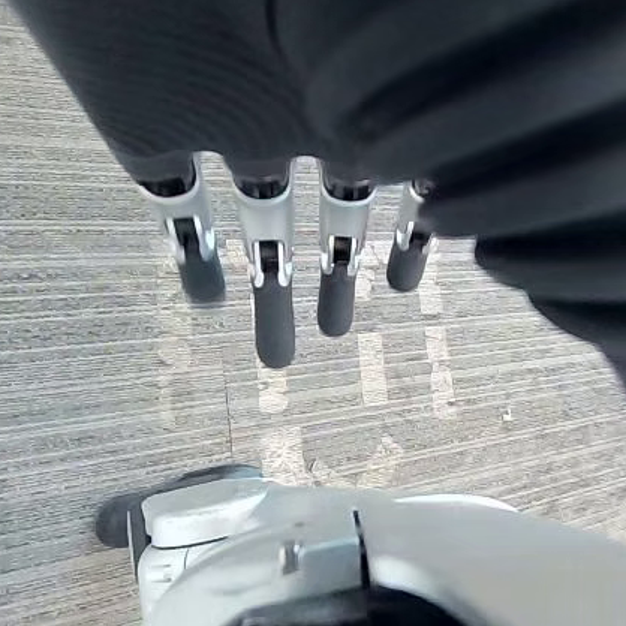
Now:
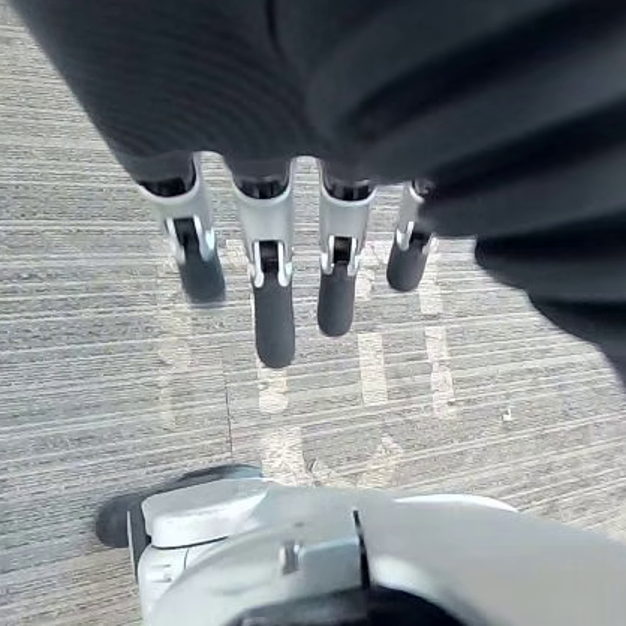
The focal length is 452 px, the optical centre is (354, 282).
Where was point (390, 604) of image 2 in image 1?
on the gripper
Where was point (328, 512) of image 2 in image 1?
on the gripper
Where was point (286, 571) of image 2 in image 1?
on the gripper
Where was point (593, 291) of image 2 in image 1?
on the gripper
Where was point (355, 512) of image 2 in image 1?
on the gripper
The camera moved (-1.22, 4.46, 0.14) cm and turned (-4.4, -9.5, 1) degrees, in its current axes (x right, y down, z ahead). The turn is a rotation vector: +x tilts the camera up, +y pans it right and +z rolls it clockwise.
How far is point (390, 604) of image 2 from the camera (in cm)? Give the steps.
Match in image 1: it moves with the camera, so can't triangulate
Depth by eye ≈ 8.2 cm
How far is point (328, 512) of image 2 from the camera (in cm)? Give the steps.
Match in image 1: it moves with the camera, so can't triangulate
Depth by eye ≈ 10.3 cm
